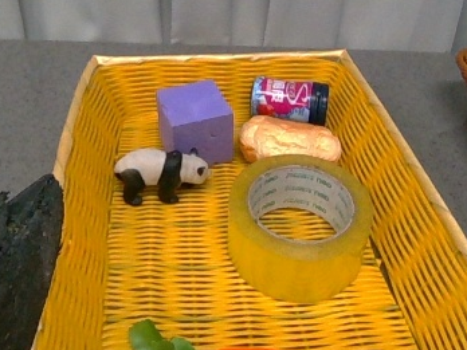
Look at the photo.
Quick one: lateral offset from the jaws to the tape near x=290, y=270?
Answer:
3.1 cm right
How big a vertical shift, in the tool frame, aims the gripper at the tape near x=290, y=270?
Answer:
22.3 cm down
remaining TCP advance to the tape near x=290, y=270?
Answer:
18.2 cm
